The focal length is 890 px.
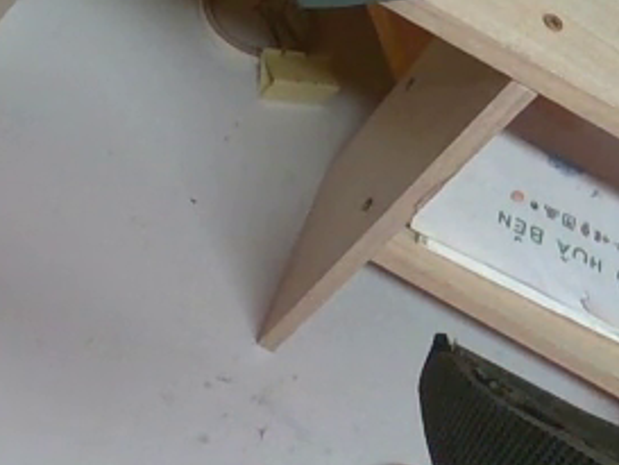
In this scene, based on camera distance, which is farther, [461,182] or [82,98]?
[82,98]

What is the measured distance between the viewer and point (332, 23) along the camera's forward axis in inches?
26.96

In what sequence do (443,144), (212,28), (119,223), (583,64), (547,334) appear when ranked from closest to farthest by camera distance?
(583,64), (443,144), (547,334), (119,223), (212,28)

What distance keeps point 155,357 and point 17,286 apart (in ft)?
0.282

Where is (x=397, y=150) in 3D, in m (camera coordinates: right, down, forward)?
(0.041, -0.040, 0.449)

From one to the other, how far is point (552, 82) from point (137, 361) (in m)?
0.262

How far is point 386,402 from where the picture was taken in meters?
0.539

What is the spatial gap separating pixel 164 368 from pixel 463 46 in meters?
0.248

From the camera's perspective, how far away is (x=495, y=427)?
4.82 inches

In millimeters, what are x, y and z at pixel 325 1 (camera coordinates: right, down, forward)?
(4, -74, 290)

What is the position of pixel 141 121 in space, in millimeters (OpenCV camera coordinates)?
(-108, -72, 568)

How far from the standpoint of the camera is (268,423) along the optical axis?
0.498 meters

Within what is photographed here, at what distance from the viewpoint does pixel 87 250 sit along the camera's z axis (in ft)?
1.647

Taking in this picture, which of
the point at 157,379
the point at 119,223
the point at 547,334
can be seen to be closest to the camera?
the point at 547,334

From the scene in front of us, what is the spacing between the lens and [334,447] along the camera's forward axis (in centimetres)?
50.8

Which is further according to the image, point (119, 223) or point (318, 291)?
point (119, 223)

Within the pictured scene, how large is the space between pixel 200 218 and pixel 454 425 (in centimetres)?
42.3

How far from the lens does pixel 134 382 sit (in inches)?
18.66

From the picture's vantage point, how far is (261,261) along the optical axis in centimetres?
55.2

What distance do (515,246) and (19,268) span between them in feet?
0.850

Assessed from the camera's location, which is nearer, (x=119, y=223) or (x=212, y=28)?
(x=119, y=223)

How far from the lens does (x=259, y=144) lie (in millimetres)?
601

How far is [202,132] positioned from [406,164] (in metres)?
0.203
